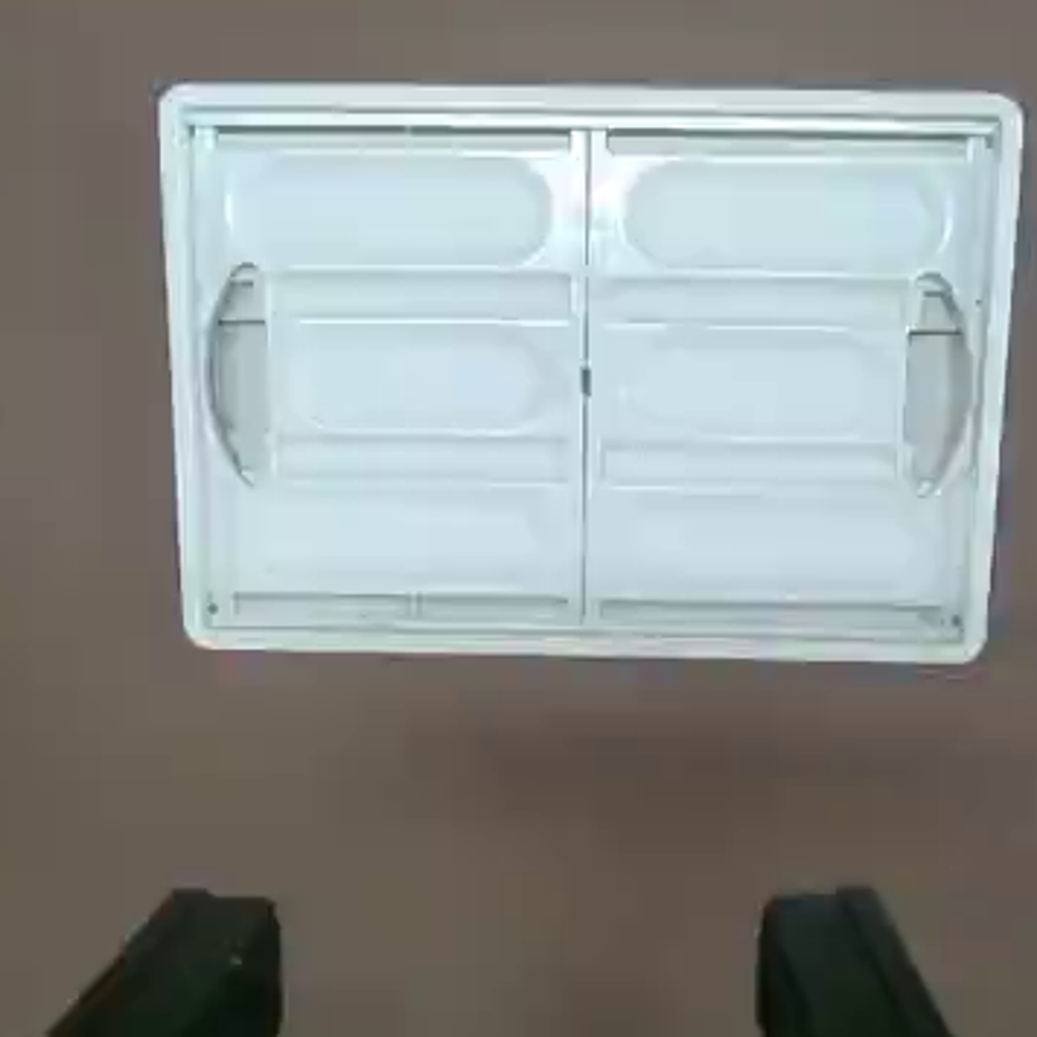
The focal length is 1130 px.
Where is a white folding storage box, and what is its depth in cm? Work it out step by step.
Position in the image: (569, 371)
Edges: (174, 364), (1004, 378)
Span in the image = √((1004 − 174)² + (378 − 364)²) = 830 px
Actual span ≈ 41.9 cm
Depth = focal length × actual span / span in the image = 1130 × 41.9 / 830 = 57.0 cm
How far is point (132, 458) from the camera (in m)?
0.613
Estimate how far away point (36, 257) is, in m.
0.596
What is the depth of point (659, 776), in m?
0.636
